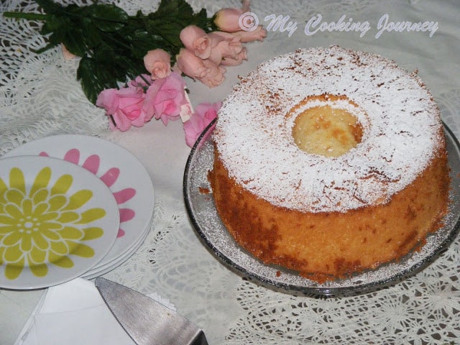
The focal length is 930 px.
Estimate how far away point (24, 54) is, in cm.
122.8
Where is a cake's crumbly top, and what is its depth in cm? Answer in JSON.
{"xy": [321, 175], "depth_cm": 89.7}
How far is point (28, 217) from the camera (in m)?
1.000
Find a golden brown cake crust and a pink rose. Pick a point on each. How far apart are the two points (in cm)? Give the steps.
Golden brown cake crust: pixel (321, 186), depth ≈ 89.3 cm
Pink rose: pixel (123, 107), depth ≈ 109.2 cm
Offset across the image ≈ 23.0 cm
Depth offset = 109.2 - 89.3 = 19.9 cm
Distance = √(offset across the image² + depth offset²) = √(23.0² + 19.9²) = 30.4 cm
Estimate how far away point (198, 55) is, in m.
1.102
